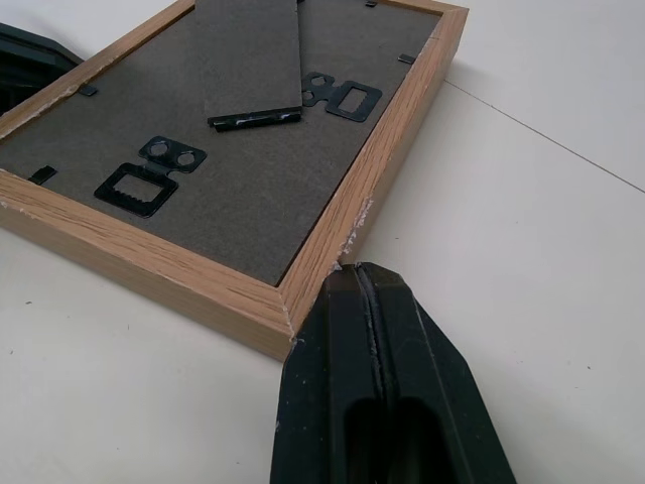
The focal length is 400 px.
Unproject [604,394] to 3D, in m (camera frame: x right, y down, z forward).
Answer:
(0.073, 0.039, 0.100)

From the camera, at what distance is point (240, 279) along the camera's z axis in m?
0.091

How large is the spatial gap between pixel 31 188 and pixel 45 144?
20mm

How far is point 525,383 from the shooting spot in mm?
101

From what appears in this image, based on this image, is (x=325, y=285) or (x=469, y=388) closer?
(x=469, y=388)

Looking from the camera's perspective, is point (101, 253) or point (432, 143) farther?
point (432, 143)

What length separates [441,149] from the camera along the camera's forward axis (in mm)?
155

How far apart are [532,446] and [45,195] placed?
13.7cm

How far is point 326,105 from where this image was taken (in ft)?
0.430

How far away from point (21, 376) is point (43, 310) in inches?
0.74

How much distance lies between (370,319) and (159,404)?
6.2 cm

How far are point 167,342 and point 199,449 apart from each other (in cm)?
2.8

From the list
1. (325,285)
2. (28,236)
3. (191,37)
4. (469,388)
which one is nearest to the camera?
(469,388)

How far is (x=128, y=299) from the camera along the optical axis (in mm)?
112

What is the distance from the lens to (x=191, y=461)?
3.53 inches

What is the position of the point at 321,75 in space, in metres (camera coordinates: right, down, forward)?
(0.002, -0.060, 0.143)

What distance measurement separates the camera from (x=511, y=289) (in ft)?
0.384

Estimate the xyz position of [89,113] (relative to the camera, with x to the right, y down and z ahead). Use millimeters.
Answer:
(-74, -42, 128)

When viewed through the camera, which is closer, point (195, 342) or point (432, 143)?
point (195, 342)

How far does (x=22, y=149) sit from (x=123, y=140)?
0.096 ft

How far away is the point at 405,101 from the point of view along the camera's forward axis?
0.435 feet

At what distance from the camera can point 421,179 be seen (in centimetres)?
14.6

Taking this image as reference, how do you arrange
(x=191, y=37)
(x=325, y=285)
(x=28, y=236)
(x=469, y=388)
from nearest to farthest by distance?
(x=469, y=388)
(x=325, y=285)
(x=28, y=236)
(x=191, y=37)
